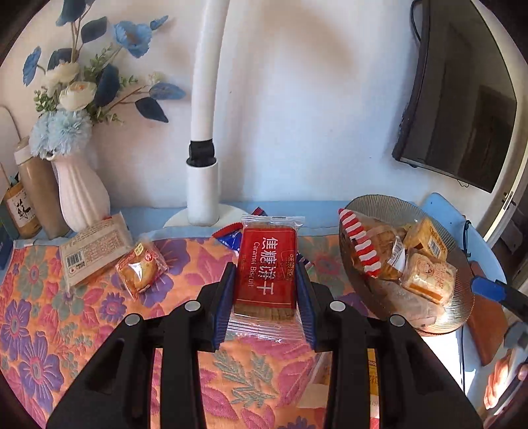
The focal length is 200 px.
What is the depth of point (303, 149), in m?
0.34
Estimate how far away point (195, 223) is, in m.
0.30
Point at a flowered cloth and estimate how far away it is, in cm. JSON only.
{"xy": [253, 381], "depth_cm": 16.0}
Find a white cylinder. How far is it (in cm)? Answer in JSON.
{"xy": [202, 179], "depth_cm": 25.2}
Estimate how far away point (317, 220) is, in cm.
38.1
